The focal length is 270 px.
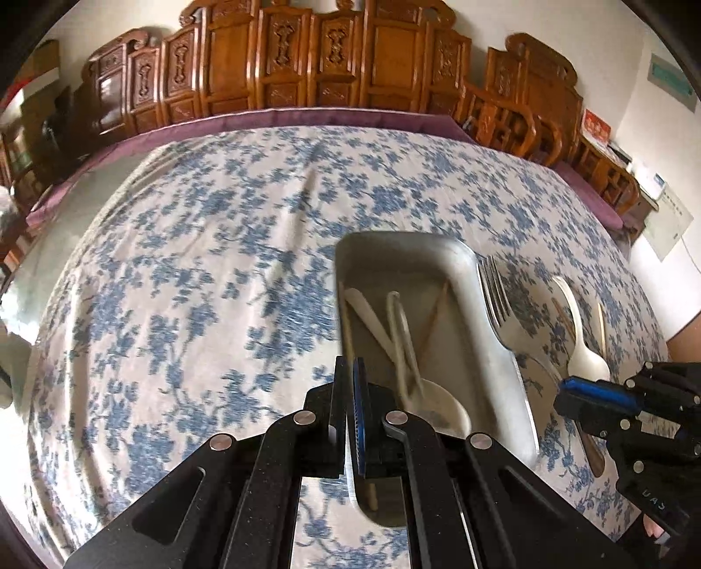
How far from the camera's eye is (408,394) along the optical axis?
187mm

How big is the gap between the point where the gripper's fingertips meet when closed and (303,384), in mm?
80

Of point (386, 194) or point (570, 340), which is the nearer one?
point (570, 340)

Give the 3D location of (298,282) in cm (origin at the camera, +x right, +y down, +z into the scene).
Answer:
(-4.8, -1.5, 25.0)

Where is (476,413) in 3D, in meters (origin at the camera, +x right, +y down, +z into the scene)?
(0.103, 0.094, 0.188)

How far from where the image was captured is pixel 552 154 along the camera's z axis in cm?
59.9

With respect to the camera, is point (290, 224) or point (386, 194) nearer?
point (290, 224)

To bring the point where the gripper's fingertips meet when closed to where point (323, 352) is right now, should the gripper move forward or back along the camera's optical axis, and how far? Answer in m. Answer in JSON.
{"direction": "forward", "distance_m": 0.082}

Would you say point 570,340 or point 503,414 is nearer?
point 503,414

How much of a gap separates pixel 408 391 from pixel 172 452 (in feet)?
0.627

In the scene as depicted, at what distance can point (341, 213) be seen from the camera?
31.3 centimetres

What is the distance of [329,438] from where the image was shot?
74 mm

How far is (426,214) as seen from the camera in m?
0.329

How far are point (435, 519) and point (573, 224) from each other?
59.3 cm

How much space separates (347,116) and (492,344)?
96.4 cm

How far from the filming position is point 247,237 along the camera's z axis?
280 millimetres

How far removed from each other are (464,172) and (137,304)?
20.97 inches

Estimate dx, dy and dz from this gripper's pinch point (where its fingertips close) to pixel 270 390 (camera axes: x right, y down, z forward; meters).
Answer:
(-0.060, 0.035, 0.059)

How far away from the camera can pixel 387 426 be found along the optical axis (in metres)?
0.075

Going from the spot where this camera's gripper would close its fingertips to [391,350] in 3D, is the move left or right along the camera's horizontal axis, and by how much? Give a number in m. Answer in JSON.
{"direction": "right", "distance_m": 0.034}

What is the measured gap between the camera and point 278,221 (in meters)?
0.297

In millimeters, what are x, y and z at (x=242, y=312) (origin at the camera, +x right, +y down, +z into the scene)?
(-96, 13, 225)

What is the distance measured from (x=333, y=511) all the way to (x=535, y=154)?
108.6 cm

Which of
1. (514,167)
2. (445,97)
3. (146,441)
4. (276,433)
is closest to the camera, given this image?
(276,433)

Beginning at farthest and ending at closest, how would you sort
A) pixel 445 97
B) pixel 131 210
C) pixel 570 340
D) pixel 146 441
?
1. pixel 445 97
2. pixel 131 210
3. pixel 570 340
4. pixel 146 441

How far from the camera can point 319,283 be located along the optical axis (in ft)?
0.821
